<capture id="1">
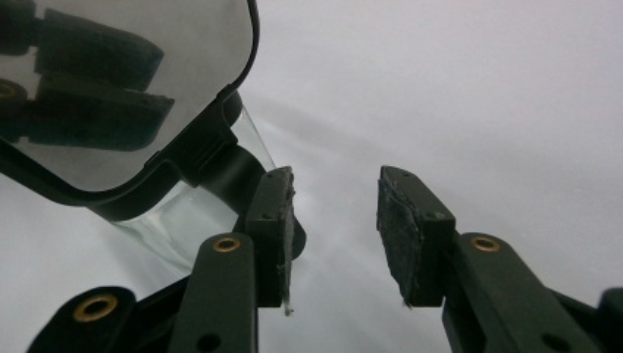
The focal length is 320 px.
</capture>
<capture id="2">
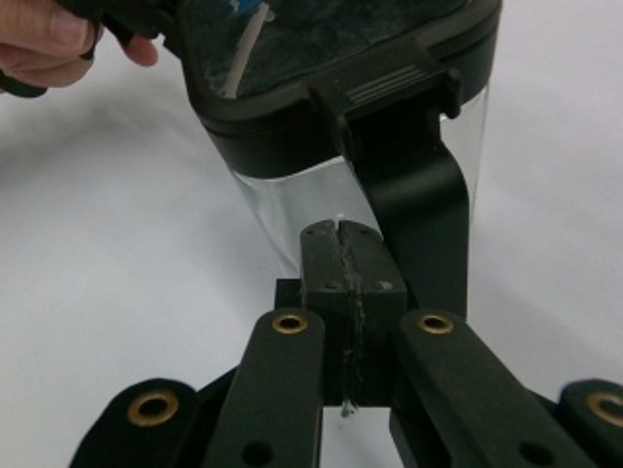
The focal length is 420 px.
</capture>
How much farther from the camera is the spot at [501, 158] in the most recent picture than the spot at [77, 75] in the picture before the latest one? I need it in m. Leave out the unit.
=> 0.110
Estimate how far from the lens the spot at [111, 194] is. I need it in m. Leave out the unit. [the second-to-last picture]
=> 0.080
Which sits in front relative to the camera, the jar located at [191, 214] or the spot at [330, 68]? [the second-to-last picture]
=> jar located at [191, 214]
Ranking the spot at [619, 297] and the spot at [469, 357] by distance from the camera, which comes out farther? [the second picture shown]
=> spot at [619, 297]
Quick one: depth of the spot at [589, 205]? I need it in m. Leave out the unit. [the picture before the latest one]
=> 0.142
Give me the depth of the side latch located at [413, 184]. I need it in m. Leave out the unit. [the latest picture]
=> 0.078
